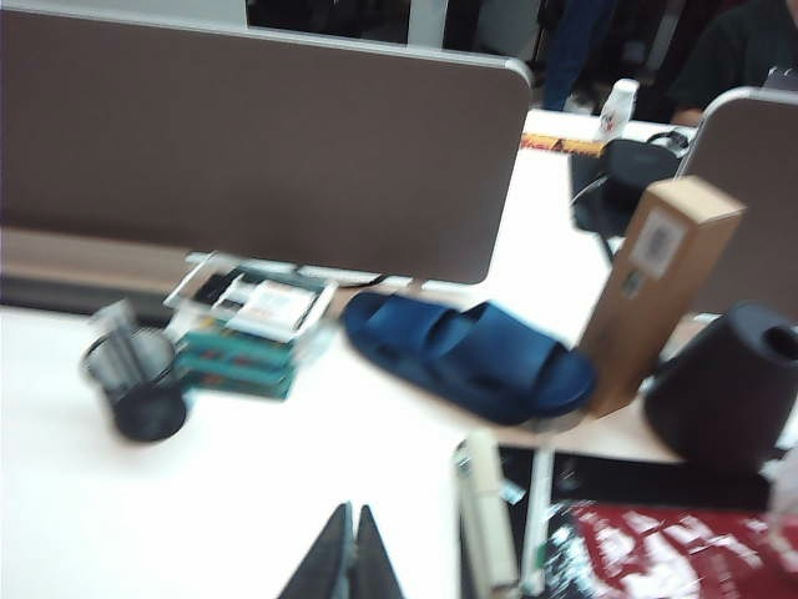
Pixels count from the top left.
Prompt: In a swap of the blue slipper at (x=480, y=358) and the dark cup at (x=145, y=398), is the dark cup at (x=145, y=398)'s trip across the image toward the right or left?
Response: Right

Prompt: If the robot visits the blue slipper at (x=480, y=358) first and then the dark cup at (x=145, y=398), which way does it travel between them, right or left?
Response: Left

